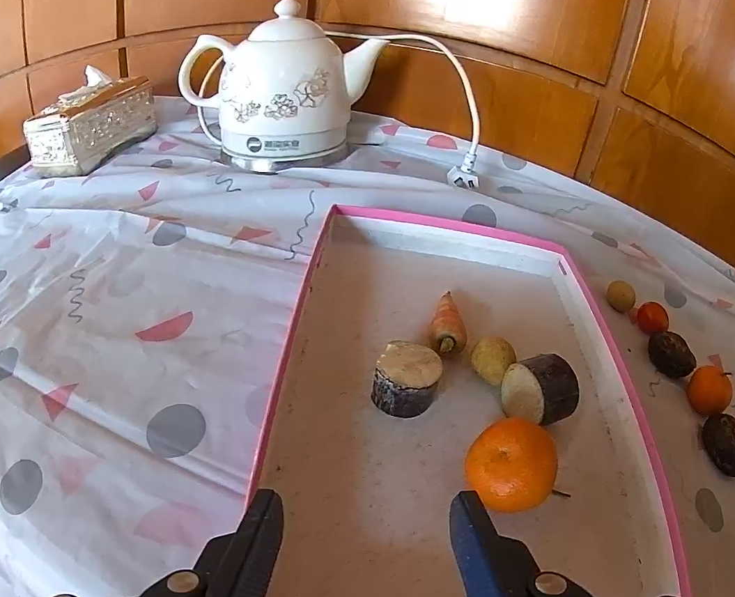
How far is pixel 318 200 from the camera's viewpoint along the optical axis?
0.358m

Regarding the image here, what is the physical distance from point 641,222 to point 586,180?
0.088 m

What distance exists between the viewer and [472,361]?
8.85 inches

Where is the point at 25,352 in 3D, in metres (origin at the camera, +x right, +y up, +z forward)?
(-0.224, -0.022, 0.215)

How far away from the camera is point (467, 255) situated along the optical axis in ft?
1.068

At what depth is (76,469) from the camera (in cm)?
15.9

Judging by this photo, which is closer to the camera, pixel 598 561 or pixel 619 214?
pixel 598 561

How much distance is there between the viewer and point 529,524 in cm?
16.3

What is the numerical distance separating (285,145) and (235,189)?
8.1cm

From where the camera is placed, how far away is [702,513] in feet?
0.574

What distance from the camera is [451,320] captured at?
238 mm

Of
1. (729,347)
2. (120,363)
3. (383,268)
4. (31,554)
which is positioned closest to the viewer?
(31,554)

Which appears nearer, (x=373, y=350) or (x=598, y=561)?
(x=598, y=561)

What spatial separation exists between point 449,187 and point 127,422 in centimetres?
31.4

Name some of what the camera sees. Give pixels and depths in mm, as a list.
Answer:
- white ceramic electric kettle (285, 90): 392 mm
- small yellowish fruit (492, 359): 217 mm
- round orange mandarin (509, 464): 154 mm
- shallow pink-rimmed rectangular tray (292, 348): 202 mm
- ornate tissue box (90, 125): 437 mm

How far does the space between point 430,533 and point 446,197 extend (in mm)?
281

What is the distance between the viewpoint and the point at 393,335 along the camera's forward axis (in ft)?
0.820

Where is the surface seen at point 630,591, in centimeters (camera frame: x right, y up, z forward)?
(12.5, -12.8, 13.6)
